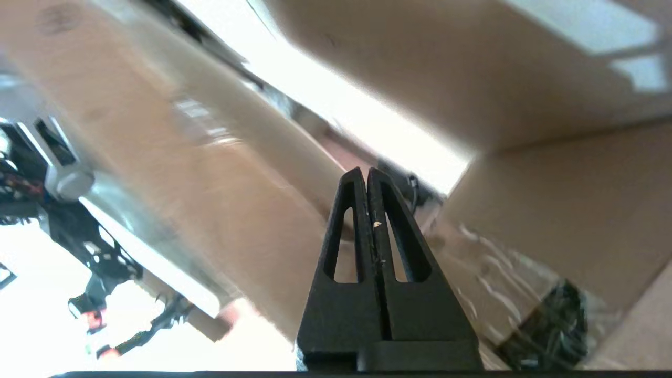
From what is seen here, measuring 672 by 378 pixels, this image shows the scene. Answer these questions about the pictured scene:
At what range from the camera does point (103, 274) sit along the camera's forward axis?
2.974 feet

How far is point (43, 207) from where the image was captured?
88.6cm

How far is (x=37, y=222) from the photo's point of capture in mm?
865

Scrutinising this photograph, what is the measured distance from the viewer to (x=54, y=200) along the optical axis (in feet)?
3.011

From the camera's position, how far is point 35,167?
0.897 metres
